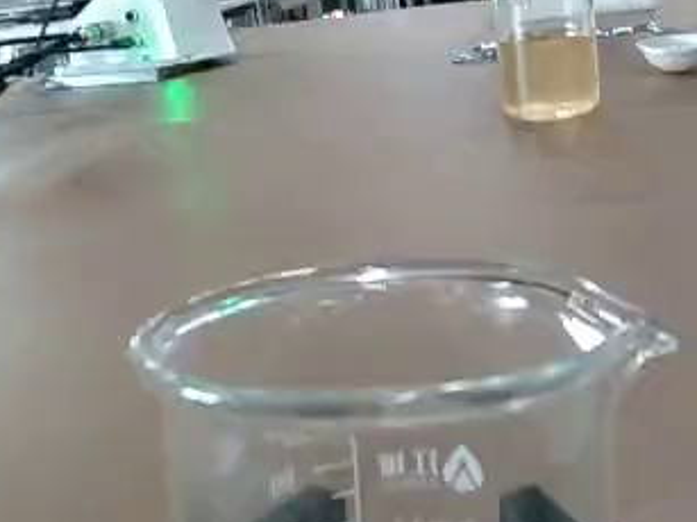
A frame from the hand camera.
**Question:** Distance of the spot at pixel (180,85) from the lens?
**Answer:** approximately 102.1 centimeters

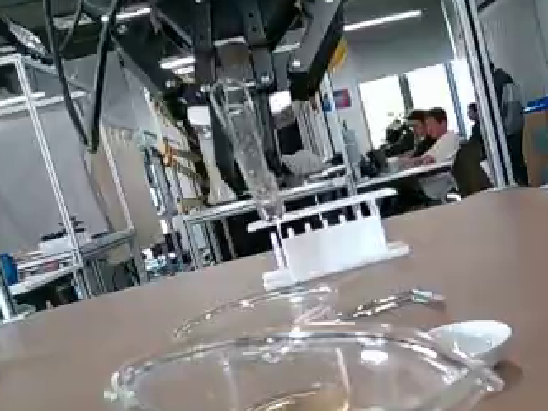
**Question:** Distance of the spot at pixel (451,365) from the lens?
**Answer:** approximately 14.7 centimeters

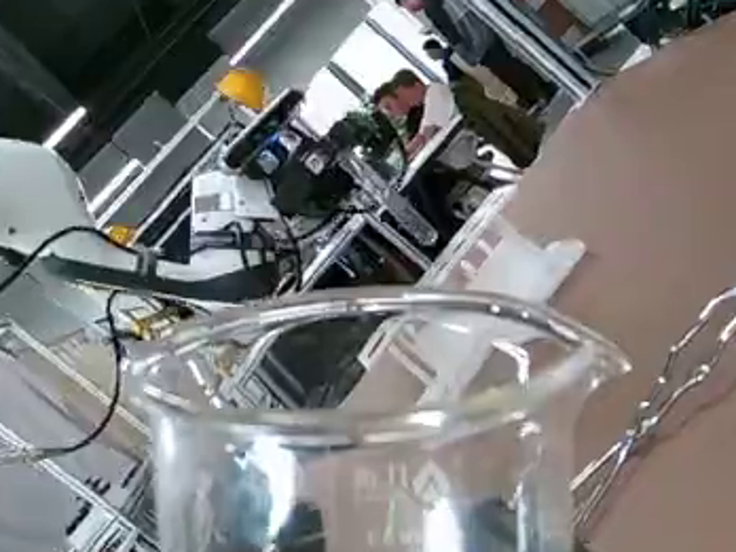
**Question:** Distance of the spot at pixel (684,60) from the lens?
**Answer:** approximately 93.8 centimeters

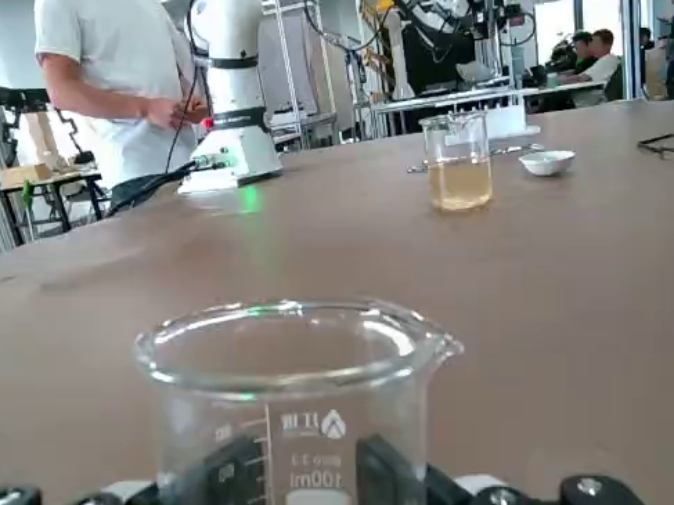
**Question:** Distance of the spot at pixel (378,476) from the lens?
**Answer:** approximately 10.1 centimeters

